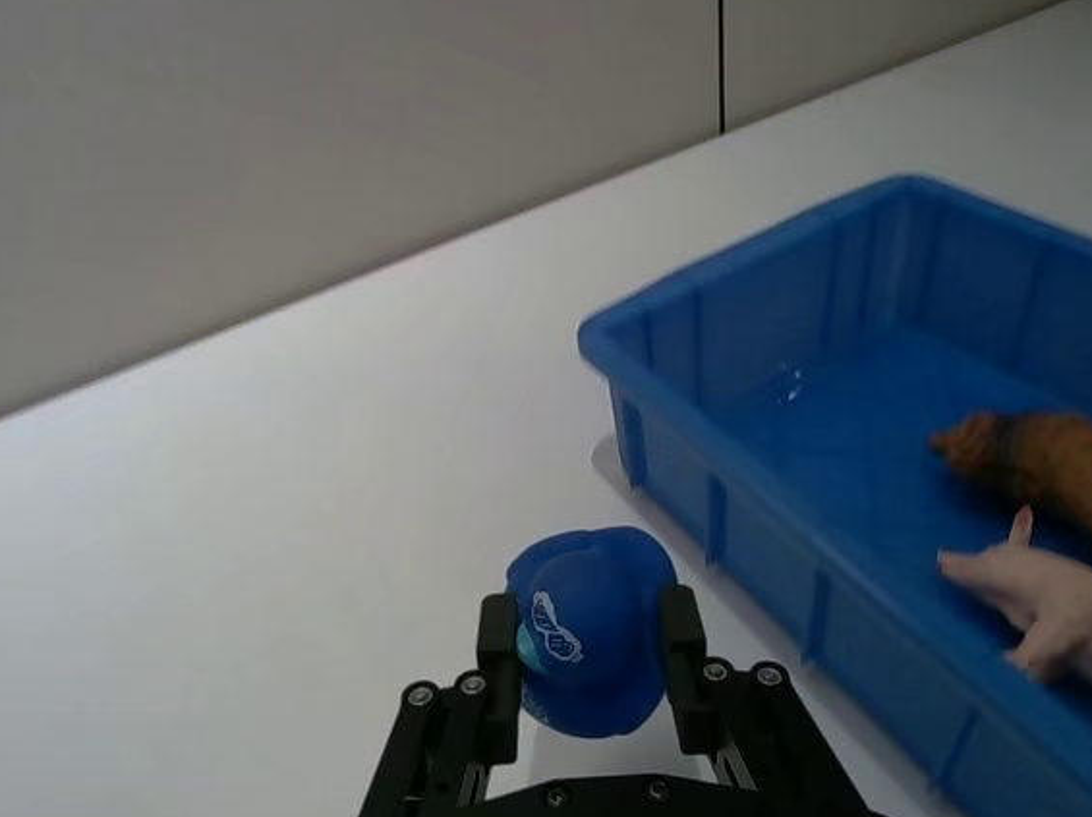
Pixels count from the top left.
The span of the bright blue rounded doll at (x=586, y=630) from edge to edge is 32 millimetres.
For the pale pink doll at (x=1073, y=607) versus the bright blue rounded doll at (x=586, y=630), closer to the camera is the bright blue rounded doll.
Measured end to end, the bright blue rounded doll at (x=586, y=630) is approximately 45 millimetres.
